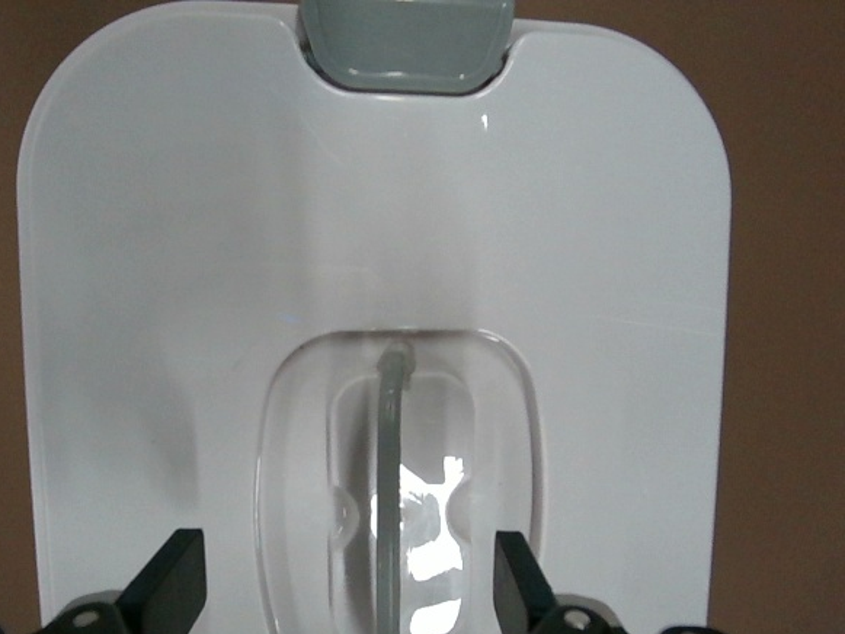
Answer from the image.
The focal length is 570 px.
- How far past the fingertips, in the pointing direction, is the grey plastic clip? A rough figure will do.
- 15 millimeters.
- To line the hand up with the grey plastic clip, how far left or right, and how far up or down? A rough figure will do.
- 24 millimeters to the right / 153 millimeters up.
